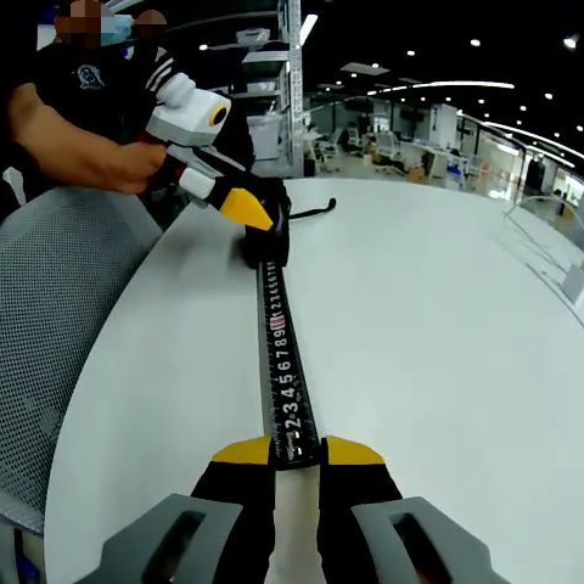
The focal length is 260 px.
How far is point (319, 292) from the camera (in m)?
0.231
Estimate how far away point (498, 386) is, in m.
0.148
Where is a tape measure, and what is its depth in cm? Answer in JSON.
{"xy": [291, 420], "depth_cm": 12.6}
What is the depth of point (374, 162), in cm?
377.8
